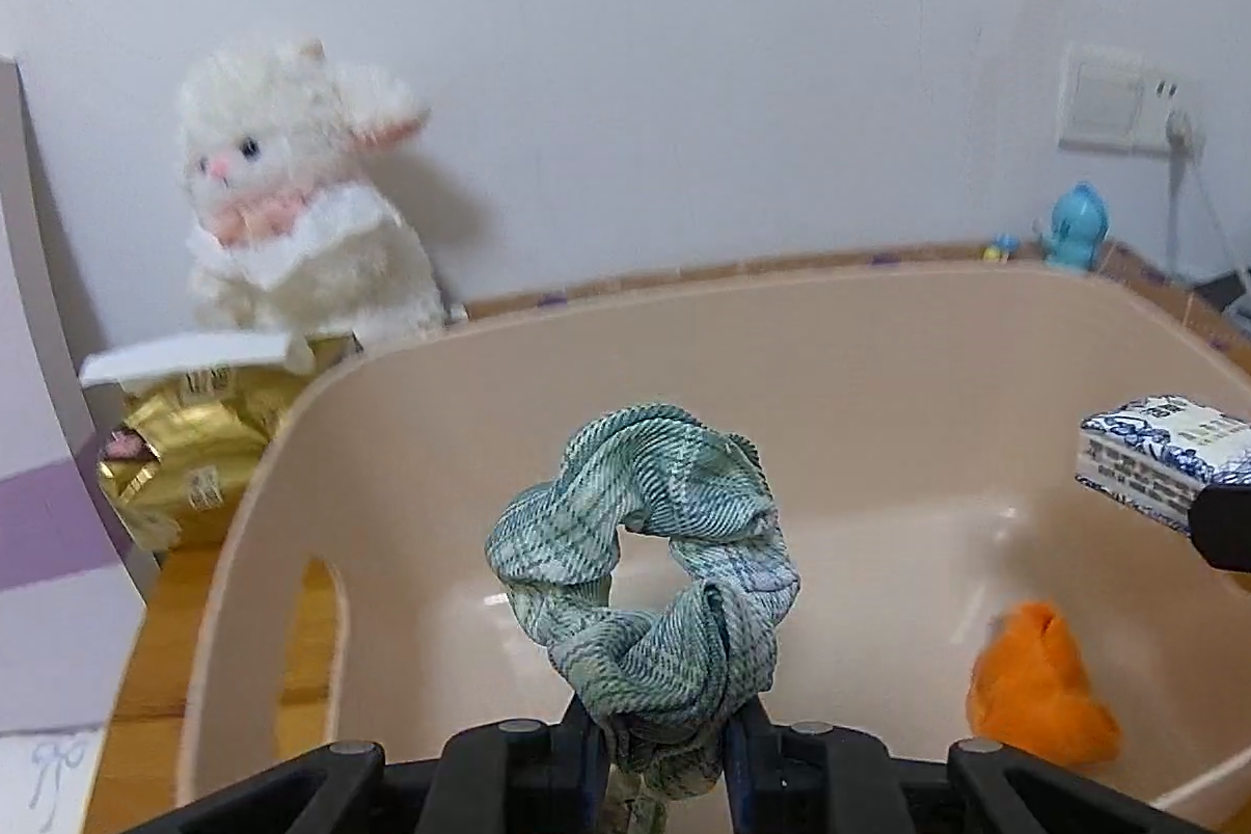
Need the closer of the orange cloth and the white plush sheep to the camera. orange cloth
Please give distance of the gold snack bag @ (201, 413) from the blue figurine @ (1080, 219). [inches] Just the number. 22.8
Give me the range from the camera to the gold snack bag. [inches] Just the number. 12.9
